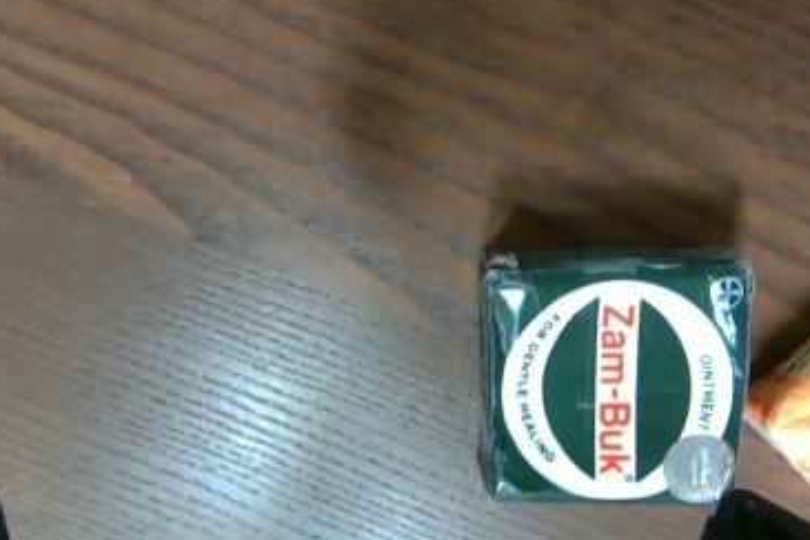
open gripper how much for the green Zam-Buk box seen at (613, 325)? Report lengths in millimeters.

around 62 mm

